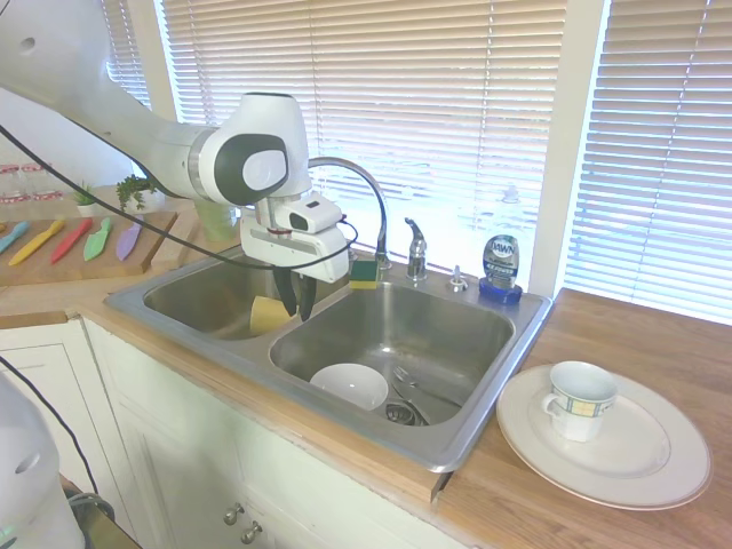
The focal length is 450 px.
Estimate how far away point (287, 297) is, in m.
0.751
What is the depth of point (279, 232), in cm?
65.5
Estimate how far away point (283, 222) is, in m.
0.627
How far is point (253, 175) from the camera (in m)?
0.531
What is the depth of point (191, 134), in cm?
54.9
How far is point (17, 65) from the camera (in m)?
0.334
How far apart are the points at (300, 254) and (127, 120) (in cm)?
27.4
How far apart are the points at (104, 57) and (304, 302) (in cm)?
42.8
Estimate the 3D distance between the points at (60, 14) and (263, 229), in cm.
38.8
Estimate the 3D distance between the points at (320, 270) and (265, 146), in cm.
19.4
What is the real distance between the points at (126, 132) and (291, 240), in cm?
25.1
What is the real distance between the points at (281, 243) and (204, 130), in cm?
19.8
